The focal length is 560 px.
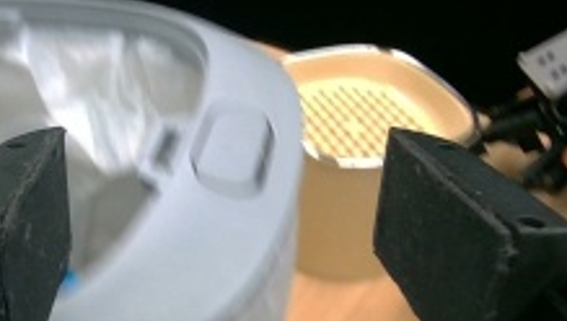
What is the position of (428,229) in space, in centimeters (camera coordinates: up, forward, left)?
(-1.1, 9.6, -2.3)

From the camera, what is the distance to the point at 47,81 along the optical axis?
0.246 metres

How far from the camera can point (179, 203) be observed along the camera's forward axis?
0.499 ft

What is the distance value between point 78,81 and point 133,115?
3.0 centimetres

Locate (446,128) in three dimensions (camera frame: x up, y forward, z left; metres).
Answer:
(0.023, 0.438, -0.116)

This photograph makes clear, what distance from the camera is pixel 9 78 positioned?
248 mm

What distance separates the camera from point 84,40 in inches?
9.79

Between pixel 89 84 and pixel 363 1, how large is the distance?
953mm

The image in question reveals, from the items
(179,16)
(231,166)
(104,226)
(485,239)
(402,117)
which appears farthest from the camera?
(402,117)

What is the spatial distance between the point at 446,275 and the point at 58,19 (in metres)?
0.220

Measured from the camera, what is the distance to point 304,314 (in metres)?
0.427

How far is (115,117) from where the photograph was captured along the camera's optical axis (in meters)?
0.247

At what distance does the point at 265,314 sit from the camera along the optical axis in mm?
153

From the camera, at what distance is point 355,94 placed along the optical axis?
18.93 inches

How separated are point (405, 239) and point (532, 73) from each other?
0.444 metres

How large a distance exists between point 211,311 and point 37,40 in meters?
0.176

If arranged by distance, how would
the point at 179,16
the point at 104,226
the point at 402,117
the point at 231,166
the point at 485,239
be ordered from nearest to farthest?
the point at 485,239 < the point at 231,166 < the point at 179,16 < the point at 104,226 < the point at 402,117

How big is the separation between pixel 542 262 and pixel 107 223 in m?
0.247

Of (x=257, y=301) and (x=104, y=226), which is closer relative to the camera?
(x=257, y=301)

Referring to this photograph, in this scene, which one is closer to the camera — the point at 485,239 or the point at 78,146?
the point at 485,239

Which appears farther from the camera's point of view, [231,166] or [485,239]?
[231,166]

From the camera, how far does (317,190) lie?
0.393 m

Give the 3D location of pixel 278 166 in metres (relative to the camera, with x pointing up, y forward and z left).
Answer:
(-0.002, 0.174, 0.002)
